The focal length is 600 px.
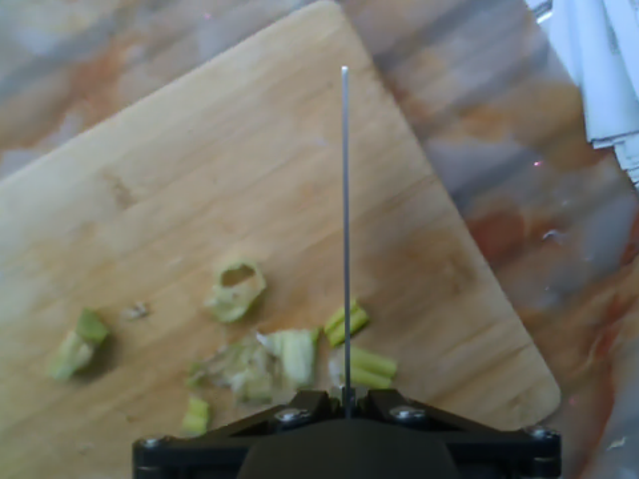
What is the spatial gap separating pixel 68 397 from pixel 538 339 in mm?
235

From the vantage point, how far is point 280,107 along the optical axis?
28.1cm

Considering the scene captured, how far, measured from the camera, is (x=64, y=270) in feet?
0.929

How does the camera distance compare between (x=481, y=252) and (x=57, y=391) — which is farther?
(x=481, y=252)

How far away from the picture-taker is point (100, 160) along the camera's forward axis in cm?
28.0

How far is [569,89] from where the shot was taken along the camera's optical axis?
30.4cm

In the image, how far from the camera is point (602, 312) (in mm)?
316

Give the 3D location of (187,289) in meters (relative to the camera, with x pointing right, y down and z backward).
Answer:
(-0.062, 0.023, -0.286)

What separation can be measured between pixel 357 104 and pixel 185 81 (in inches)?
3.11

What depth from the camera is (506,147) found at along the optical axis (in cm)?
30.6

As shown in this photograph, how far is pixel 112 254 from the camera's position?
0.283 meters

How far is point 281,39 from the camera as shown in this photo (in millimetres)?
278

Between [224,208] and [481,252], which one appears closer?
[224,208]

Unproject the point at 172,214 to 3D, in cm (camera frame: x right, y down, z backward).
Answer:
(-6.8, -1.1, -28.3)

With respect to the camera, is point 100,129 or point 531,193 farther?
point 531,193

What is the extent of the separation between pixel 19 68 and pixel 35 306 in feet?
0.366

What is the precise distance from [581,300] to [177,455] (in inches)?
10.25

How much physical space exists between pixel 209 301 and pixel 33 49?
0.144 m

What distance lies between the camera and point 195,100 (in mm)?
279

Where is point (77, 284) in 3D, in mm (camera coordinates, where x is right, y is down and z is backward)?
(-110, 20, -284)

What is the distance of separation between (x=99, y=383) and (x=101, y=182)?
0.305 feet
